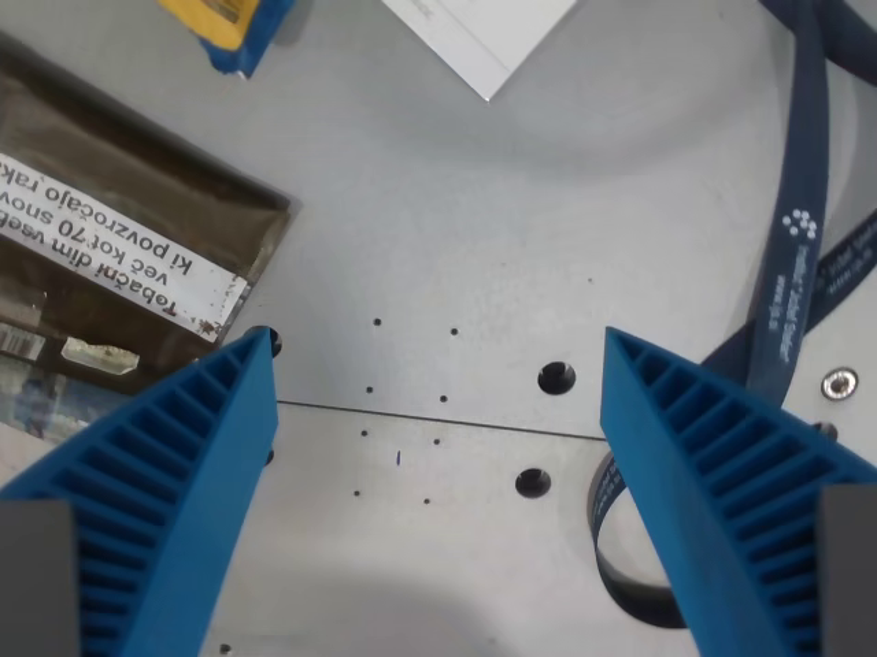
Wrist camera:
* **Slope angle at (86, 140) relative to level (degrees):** 6
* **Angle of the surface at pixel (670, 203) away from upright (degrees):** 90
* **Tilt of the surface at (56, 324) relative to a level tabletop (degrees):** 26
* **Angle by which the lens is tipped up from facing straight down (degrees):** 24
